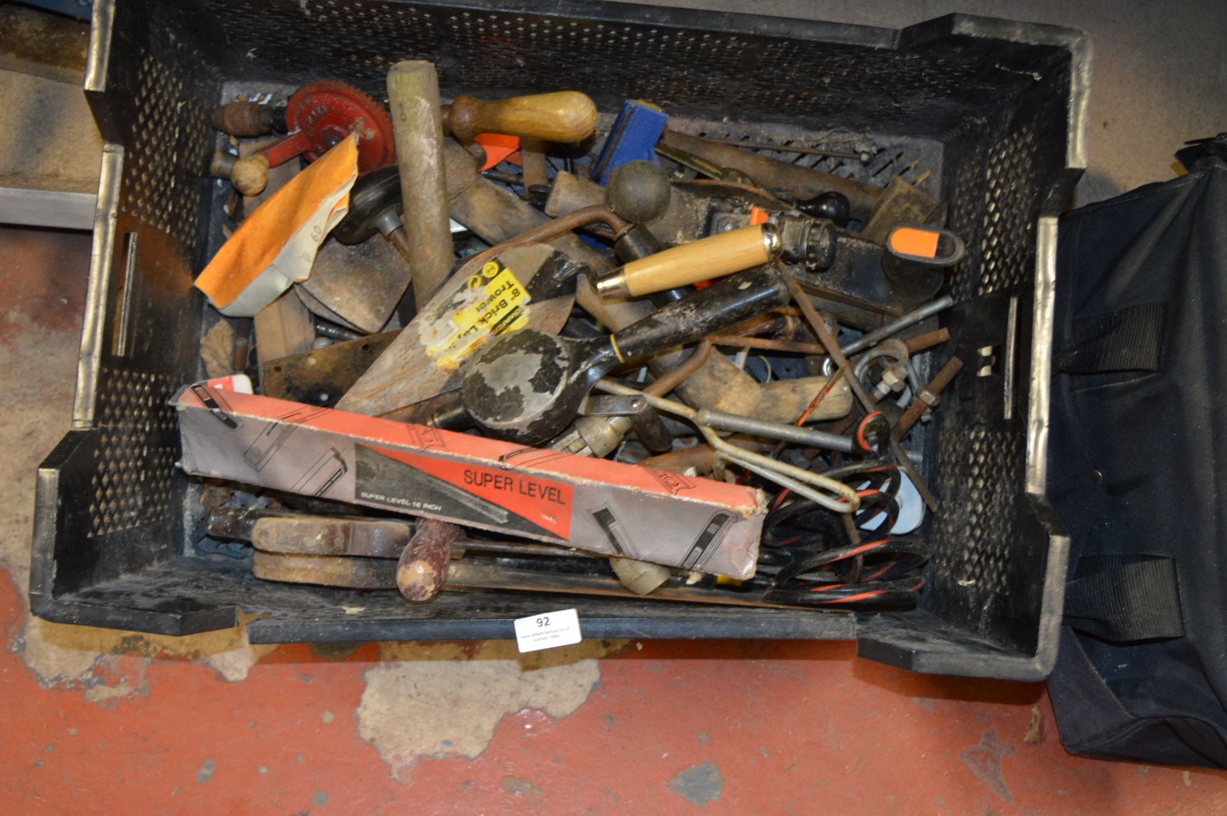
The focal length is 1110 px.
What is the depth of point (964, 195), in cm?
89.4
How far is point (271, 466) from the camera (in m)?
0.782
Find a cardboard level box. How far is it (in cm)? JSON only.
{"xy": [469, 481], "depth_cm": 75.7}
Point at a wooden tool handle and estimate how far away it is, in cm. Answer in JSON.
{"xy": [422, 173], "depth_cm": 80.8}
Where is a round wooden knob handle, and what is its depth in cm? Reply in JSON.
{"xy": [525, 117], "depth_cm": 80.5}
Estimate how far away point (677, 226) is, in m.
0.863
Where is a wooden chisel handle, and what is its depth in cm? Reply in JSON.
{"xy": [692, 262], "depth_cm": 78.7}
